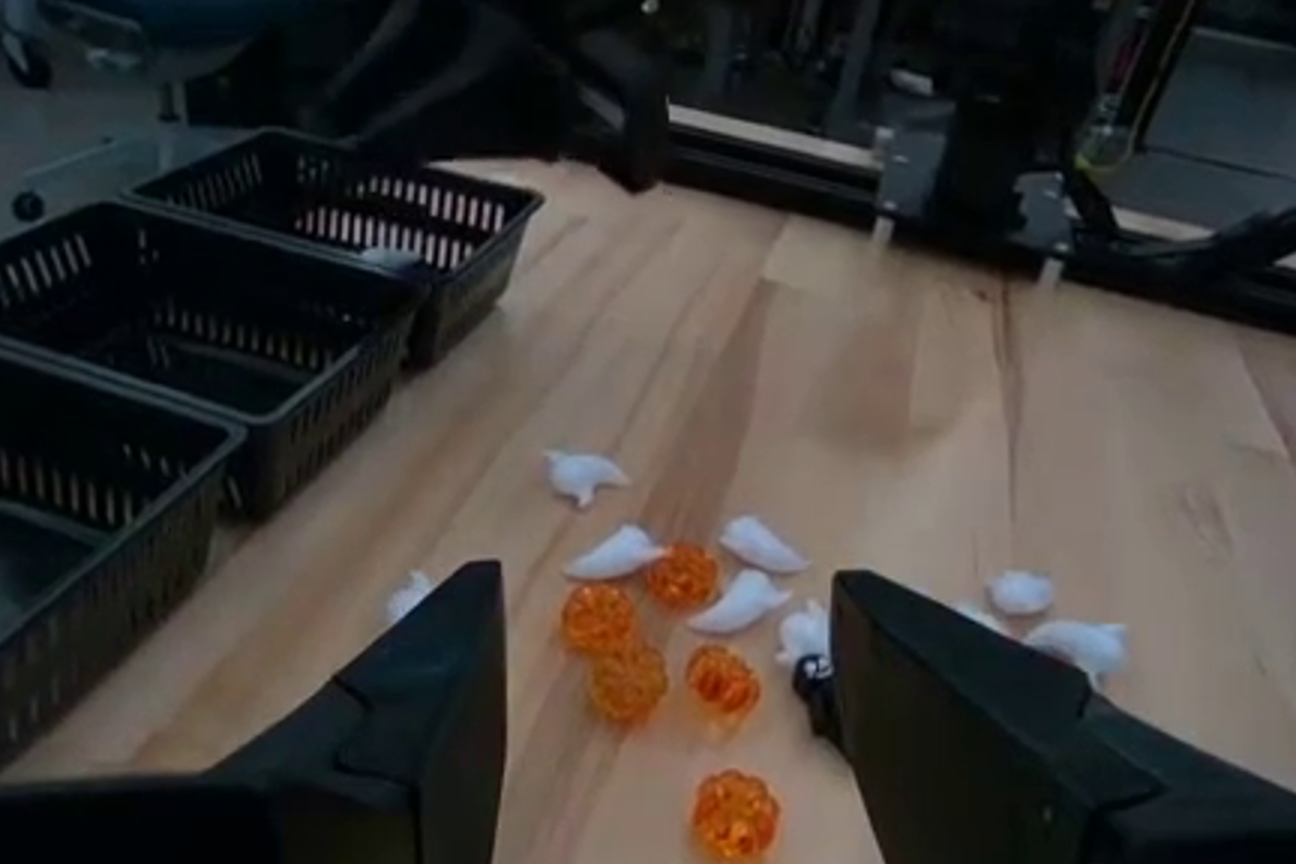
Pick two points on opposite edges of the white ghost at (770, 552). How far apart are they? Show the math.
Physical size ~ 3.1 cm
Edges: (727, 523), (799, 572)
Apparent size = sqrt((799 - 727)**2 + (572 - 523)**2) = 87 px
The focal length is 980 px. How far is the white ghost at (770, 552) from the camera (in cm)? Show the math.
Depth = focal length * physical size / apparent size = 980 * 3.1 / 87 = 34.9 cm
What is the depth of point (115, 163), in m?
2.585
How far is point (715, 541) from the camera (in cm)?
35.0
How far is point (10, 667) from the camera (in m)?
0.220
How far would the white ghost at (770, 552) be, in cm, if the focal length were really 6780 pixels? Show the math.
Depth = focal length * physical size / apparent size = 6780 * 3.1 / 87 = 241.6 cm
